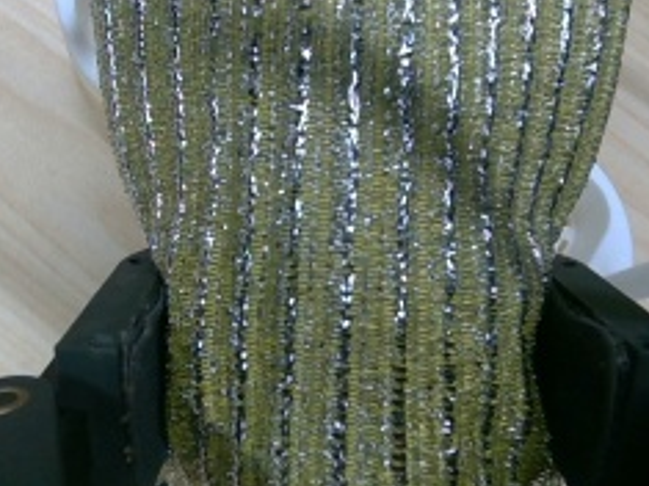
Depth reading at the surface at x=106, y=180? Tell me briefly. 16.1 centimetres from the camera.
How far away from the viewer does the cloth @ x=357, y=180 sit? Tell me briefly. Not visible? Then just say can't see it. About 7.2 centimetres.
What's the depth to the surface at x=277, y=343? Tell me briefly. About 7.4 centimetres from the camera.
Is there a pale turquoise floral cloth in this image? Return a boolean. false
